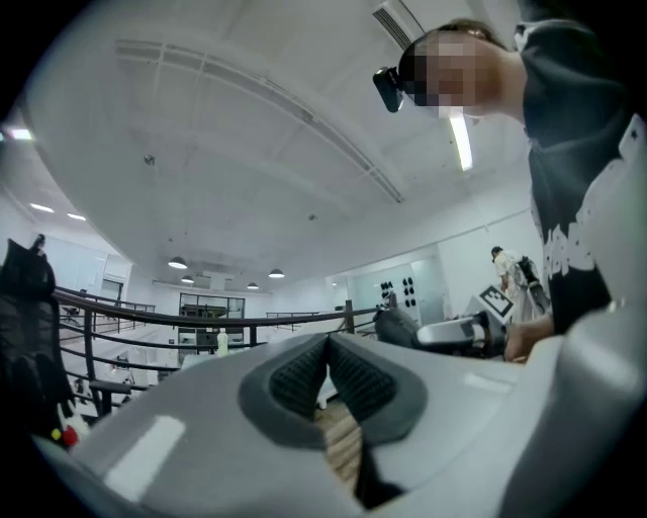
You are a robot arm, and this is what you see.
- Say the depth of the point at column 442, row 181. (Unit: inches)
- Estimated at 117.8 inches.
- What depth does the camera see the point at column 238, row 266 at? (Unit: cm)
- Approximately 686.5 centimeters.
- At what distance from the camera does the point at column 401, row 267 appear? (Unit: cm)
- The depth is 551.5 centimeters.
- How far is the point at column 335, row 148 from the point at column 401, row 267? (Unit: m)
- Close to 4.818 meters.
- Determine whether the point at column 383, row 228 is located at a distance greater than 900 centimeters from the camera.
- Nope
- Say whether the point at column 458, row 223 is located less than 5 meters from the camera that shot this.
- Yep
